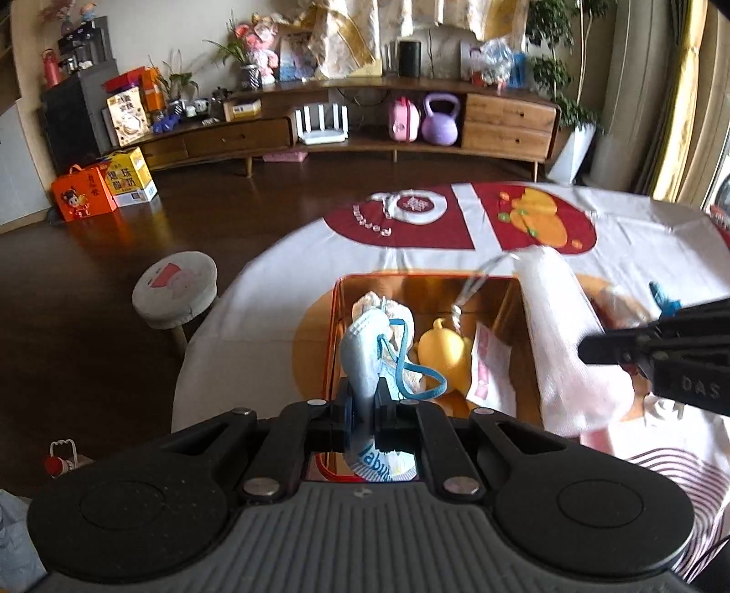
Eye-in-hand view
Give me the depth of the spot at pixel (604, 112). (Unit: cm) Answer: 137 cm
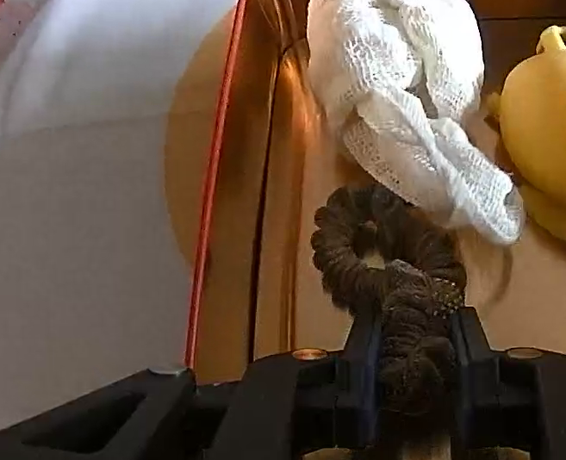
Give me the depth of the spot at pixel (150, 40). (Unit: cm) Answer: 27 cm
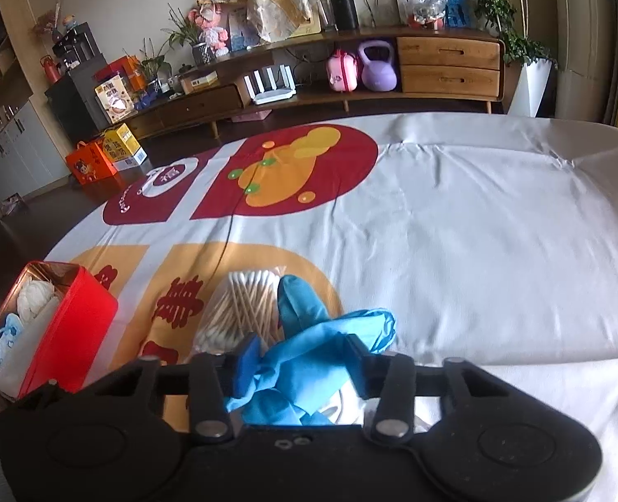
Give me the depth of the spot at pixel (57, 168). (Unit: cm) Answer: 215 cm
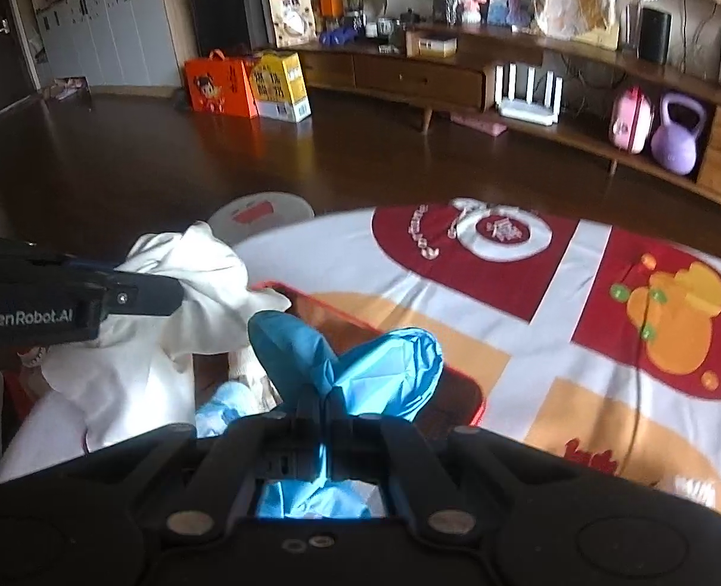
Give me the depth of the spot at pixel (316, 344). (Unit: cm) Answer: 16 cm
